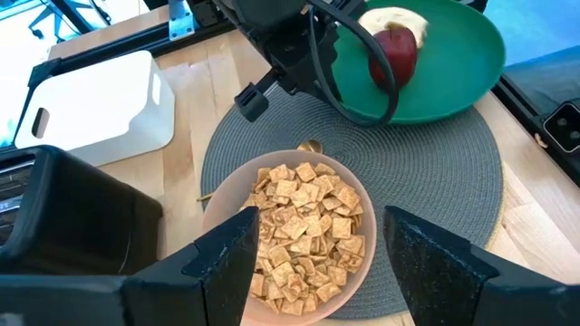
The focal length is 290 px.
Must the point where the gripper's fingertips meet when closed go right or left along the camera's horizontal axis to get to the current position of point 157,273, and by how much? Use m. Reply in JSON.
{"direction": "left", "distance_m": 0.038}

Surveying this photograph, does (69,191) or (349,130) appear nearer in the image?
(69,191)

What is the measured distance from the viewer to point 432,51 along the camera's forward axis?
1.405ft

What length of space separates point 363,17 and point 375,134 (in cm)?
19.8

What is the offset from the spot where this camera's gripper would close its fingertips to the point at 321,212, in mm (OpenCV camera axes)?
(18, 27, 182)

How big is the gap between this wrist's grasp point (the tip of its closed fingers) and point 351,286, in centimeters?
17.3

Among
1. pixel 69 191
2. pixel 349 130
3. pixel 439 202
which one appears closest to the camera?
pixel 69 191

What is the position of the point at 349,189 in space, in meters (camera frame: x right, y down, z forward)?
(0.057, 0.024, 0.293)

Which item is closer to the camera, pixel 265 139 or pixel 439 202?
pixel 439 202

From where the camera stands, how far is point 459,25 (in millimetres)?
425

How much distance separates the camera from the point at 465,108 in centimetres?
35.3

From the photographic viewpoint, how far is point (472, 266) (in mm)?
63

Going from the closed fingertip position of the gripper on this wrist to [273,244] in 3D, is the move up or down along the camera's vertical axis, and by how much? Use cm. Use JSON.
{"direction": "down", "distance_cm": 5.7}

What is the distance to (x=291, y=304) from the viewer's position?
0.902ft

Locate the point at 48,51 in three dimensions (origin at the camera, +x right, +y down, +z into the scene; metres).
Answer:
(-0.542, -0.254, 0.644)

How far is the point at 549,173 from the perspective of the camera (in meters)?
0.33

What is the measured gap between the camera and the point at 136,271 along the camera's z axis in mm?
320

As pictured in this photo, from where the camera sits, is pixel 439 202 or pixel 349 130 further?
pixel 349 130

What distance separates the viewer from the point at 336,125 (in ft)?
1.33

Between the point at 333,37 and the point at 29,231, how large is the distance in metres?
0.30

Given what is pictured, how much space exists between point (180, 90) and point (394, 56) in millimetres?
352

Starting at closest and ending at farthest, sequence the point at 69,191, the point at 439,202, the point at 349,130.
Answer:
the point at 69,191 → the point at 439,202 → the point at 349,130

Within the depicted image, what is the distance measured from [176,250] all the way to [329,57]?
289 millimetres

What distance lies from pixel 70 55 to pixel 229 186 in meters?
0.54

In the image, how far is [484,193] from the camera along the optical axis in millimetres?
324

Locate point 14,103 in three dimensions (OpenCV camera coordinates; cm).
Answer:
(-54.2, -12.1, 56.7)

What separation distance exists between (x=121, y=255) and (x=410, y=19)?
48.8cm
